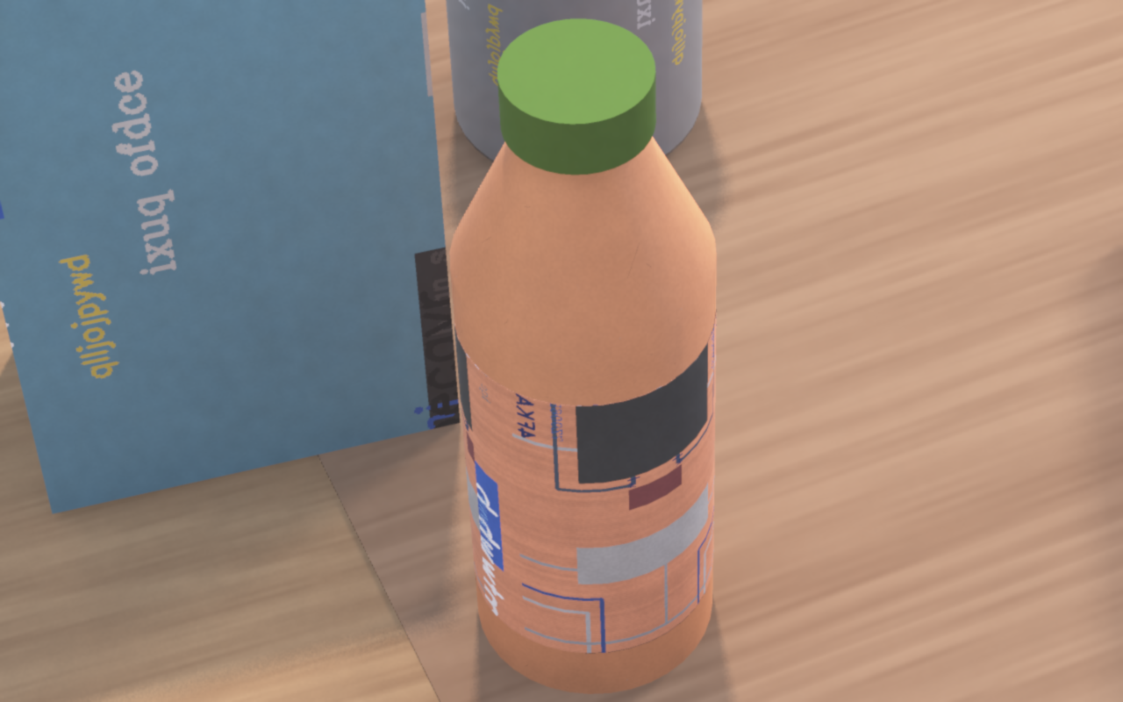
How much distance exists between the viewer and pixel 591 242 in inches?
22.14

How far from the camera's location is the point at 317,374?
0.68 meters

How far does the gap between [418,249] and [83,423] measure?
8.8 cm

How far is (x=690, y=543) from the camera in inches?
24.83

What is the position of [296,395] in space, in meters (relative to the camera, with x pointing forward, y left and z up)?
(0.686, 0.062, -0.010)

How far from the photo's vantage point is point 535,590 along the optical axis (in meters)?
0.63

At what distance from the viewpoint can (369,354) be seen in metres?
0.68

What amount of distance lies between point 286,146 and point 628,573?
0.12m

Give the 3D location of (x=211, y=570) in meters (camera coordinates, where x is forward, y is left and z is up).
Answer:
(0.681, 0.081, -0.051)

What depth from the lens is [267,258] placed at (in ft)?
2.14

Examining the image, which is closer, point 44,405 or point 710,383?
point 710,383

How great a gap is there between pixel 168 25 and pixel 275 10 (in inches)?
0.87

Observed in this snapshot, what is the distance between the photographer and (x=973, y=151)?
77.0 cm

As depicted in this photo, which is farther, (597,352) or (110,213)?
(110,213)

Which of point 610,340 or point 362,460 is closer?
point 610,340

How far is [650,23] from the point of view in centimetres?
72.8

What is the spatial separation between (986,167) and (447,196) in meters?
0.14

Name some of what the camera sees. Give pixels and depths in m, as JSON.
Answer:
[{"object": "bottle", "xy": [587, 371], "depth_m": 0.576}]
